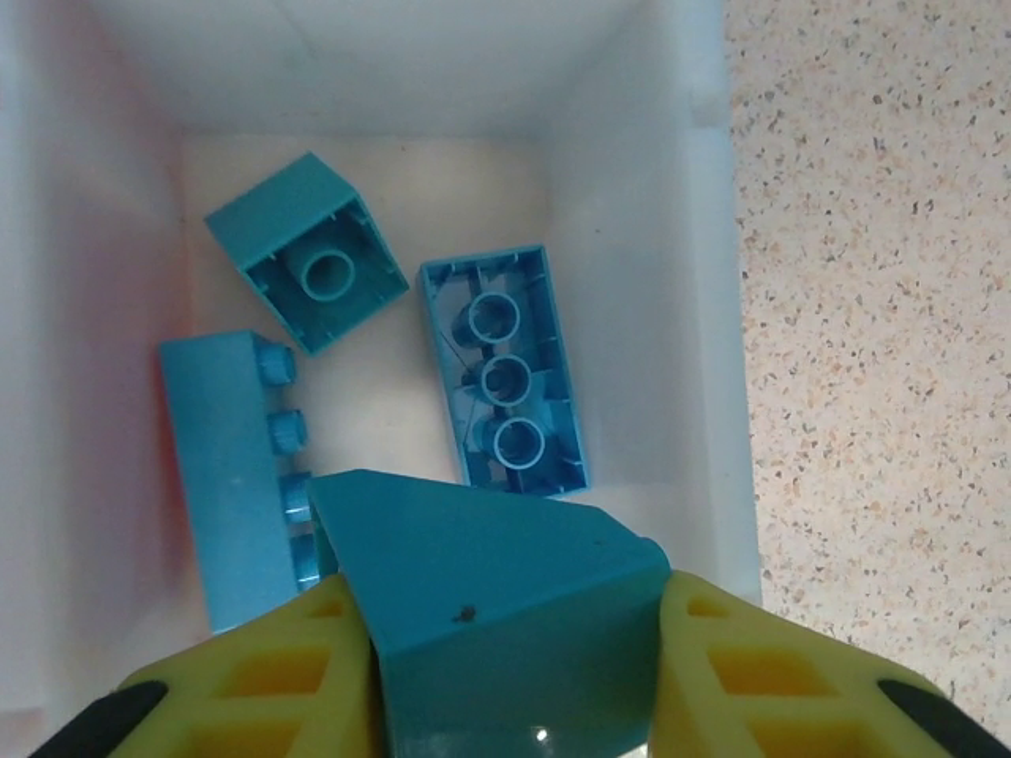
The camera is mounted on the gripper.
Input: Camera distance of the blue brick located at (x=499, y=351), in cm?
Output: About 16.1 centimeters
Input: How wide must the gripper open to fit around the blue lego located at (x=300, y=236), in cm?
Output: About 3.1 centimeters
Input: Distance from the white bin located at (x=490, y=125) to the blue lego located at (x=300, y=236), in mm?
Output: About 60 millimeters
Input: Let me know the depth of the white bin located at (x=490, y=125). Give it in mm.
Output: About 164 millimeters
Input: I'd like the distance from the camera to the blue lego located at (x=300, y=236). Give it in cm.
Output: About 14.1 centimeters
